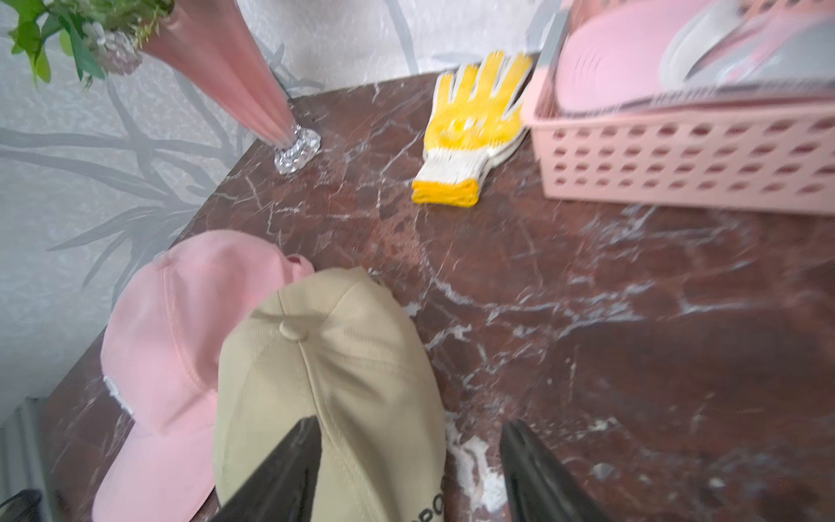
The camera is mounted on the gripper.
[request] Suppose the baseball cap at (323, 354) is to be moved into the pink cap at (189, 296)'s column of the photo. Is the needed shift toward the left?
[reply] Yes
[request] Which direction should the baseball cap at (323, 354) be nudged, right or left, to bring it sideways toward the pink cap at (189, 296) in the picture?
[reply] Left
